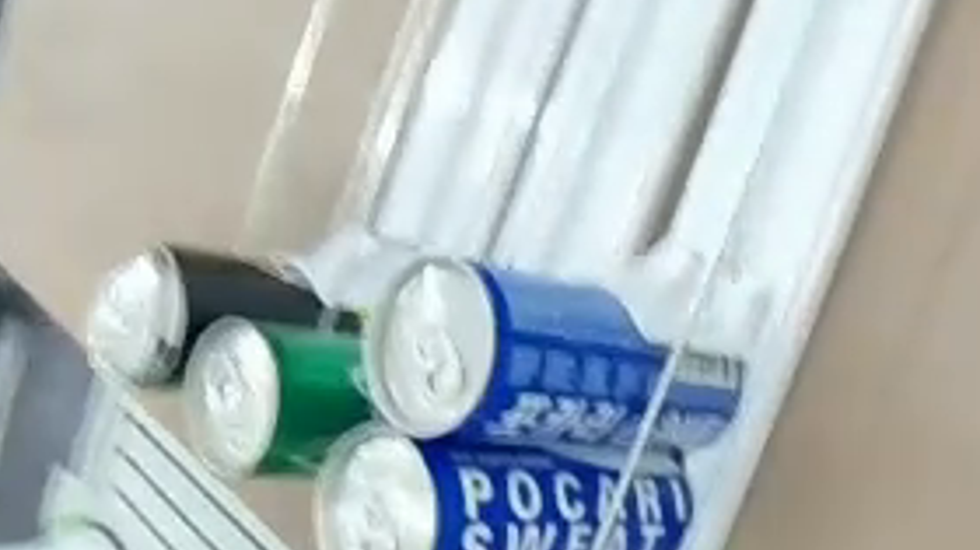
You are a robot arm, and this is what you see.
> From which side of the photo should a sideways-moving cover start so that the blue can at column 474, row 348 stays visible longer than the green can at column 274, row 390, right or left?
left
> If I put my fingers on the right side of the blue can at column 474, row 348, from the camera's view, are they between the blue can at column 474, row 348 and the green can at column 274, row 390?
no
